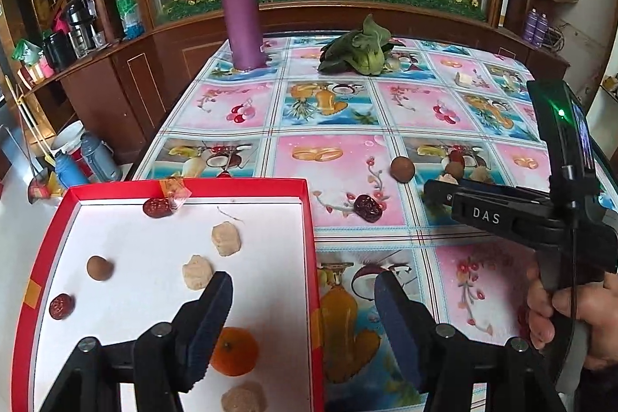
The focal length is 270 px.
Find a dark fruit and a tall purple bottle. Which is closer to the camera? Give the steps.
Dark fruit: pixel (367, 208), depth ≈ 24.2 cm
Tall purple bottle: pixel (244, 46), depth ≈ 41.4 cm
Comparison: 24.2 < 41.4
Closer to the camera: dark fruit
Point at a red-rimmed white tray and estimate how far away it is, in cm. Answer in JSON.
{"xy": [141, 244], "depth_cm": 21.2}
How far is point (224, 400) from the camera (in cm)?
13.0
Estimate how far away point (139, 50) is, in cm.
100.9
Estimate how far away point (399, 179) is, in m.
0.255
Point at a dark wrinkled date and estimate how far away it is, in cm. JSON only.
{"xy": [155, 208], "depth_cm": 22.3}
